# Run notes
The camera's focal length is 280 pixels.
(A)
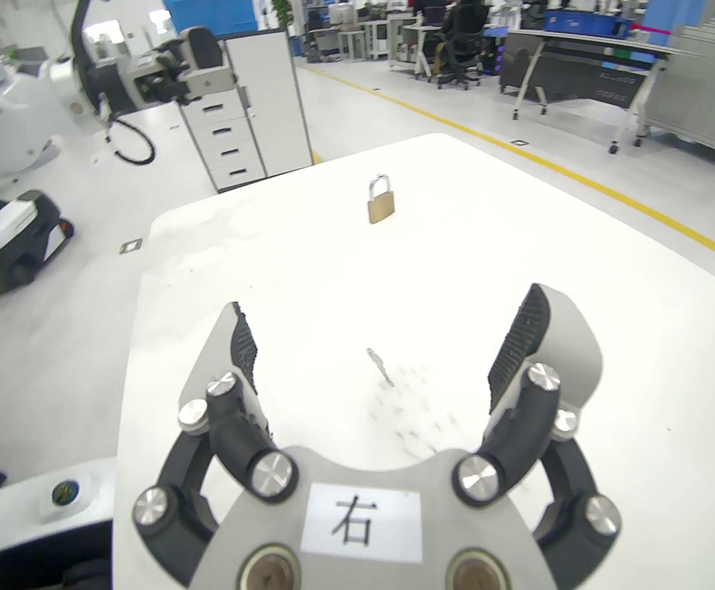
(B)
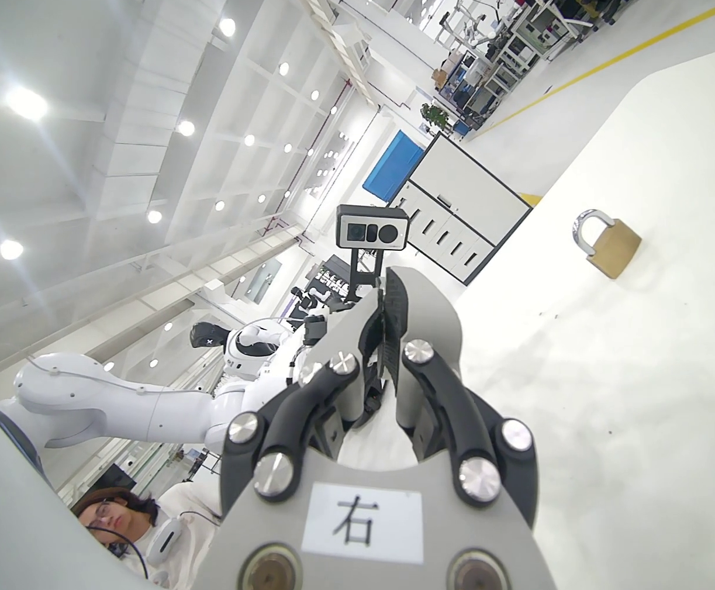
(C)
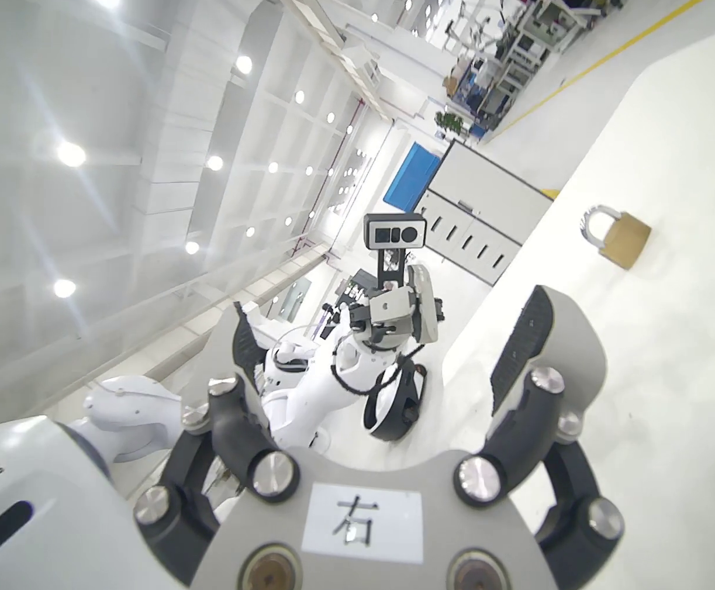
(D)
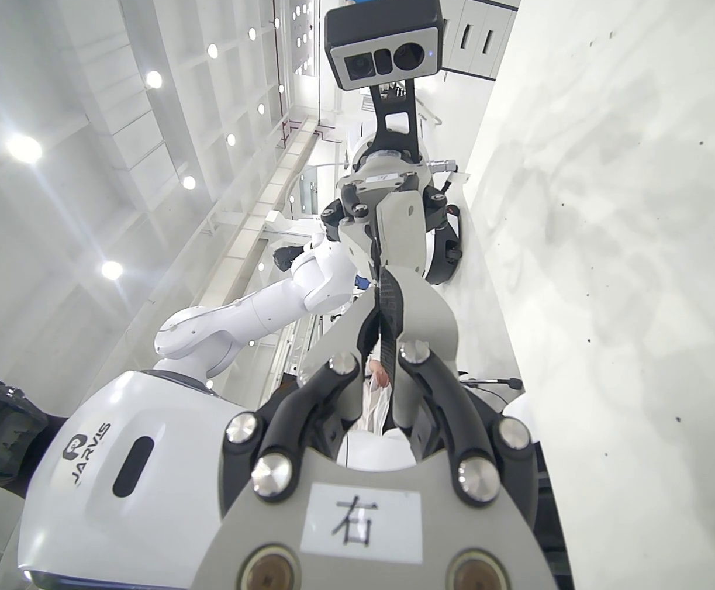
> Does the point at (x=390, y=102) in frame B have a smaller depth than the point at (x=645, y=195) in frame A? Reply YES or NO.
NO
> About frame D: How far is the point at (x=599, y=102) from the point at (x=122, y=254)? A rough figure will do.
15 feet
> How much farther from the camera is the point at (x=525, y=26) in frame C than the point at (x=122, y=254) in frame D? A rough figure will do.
2 feet
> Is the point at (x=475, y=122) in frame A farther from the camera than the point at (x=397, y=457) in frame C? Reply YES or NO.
YES
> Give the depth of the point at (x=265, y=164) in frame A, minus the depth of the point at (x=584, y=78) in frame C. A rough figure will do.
-2 feet
